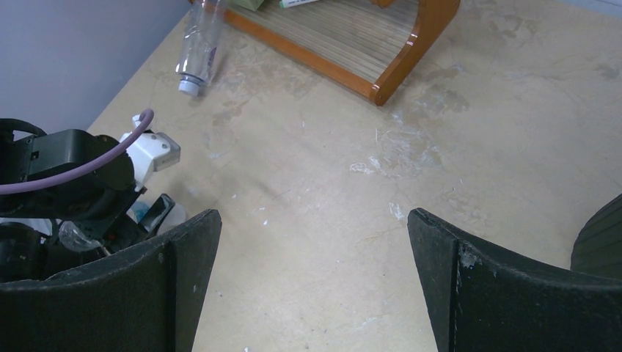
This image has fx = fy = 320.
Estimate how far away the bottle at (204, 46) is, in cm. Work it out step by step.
Actual span ≈ 5.4 cm
Edges: (184, 42), (216, 49)
Span in the image = √((216 − 184)² + (49 − 42)²) = 33 px
Depth = focal length × actual span / span in the image = 320 × 5.4 / 33 = 52.4 cm
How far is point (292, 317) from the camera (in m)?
0.396
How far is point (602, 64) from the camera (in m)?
0.363
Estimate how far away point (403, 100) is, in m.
0.436
